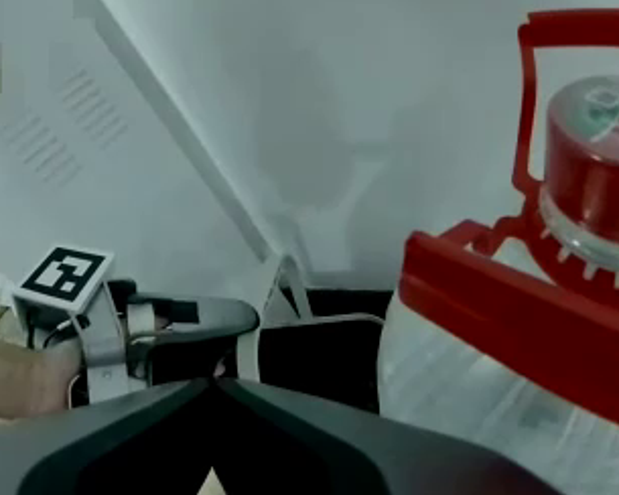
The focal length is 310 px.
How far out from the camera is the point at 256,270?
0.53 m

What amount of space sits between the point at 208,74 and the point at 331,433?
0.36m

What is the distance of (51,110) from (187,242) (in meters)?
0.24

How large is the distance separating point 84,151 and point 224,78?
0.17 meters

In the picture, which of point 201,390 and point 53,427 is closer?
point 53,427

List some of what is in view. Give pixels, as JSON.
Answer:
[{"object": "container", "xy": [331, 347]}]

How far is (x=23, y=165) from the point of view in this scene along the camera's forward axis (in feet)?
0.66

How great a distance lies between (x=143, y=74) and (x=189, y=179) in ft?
0.50

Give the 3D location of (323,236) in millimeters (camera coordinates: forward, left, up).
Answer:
(461, -21, 16)

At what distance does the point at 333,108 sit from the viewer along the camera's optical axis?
30.1 cm

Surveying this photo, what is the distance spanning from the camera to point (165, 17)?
0.26m

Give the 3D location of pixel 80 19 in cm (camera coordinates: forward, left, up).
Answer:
(22.6, 23.7, 26.0)

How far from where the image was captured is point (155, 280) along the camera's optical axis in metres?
0.36

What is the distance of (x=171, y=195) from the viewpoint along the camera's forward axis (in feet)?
1.20

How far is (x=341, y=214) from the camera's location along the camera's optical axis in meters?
0.41

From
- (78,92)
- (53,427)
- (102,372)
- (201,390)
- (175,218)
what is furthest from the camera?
(175,218)

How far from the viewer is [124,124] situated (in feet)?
0.96
